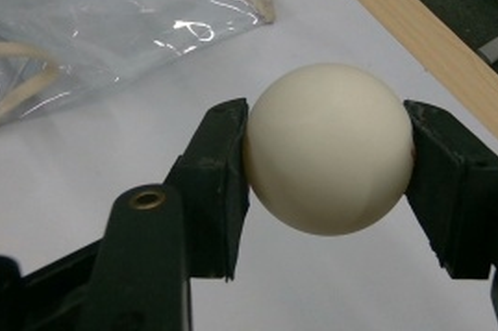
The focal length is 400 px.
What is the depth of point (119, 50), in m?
0.328
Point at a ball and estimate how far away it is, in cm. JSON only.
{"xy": [328, 154], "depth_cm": 8.0}
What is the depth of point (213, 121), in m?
0.091
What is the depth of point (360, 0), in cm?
45.3
